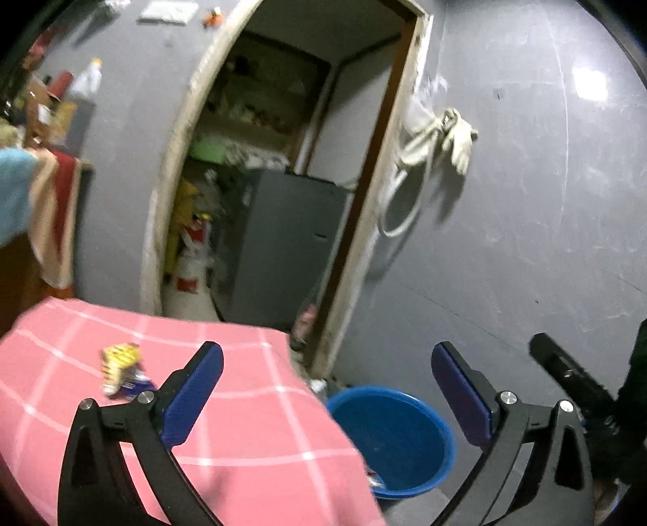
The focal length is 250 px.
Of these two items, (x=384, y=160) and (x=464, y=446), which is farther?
(x=384, y=160)

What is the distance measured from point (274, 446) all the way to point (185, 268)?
4.924 feet

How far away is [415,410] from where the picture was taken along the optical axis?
452mm

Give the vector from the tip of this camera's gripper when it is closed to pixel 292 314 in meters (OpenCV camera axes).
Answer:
(-0.179, 0.195, 1.208)

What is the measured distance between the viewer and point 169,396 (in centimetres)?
6.3

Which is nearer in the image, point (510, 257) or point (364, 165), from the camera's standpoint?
point (510, 257)

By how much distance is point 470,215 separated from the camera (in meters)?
0.687

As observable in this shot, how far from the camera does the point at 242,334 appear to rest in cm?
40.3

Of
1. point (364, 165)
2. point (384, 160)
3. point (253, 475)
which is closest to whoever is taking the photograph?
point (253, 475)

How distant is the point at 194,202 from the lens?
145.5 cm

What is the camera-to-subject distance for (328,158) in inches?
61.23

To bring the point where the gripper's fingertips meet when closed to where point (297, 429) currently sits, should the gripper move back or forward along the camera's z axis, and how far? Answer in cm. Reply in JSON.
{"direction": "forward", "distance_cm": 11.0}

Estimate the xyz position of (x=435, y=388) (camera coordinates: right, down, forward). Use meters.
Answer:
(0.369, 0.387, 0.711)

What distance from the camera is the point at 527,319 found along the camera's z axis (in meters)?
0.499

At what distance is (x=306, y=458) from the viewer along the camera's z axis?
20.6cm

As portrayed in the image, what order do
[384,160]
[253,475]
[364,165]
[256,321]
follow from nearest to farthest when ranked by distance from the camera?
[253,475]
[384,160]
[364,165]
[256,321]

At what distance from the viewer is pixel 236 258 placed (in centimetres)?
110.9

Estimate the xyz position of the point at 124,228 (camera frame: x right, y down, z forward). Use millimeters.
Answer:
(-543, -119, 500)

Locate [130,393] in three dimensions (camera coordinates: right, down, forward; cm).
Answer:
(-20.6, 12.8, 17.7)

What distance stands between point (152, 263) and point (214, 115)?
1.488 meters

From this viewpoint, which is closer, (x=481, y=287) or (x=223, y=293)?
(x=481, y=287)

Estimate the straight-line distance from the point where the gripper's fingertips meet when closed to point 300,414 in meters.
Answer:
0.193

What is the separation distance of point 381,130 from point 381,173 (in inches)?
8.12

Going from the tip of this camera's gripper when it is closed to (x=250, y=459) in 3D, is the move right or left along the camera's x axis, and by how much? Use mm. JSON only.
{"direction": "left", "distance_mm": 75}

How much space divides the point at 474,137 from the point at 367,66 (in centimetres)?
117.9

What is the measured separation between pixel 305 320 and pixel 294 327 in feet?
0.265

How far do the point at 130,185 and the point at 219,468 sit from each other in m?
0.659
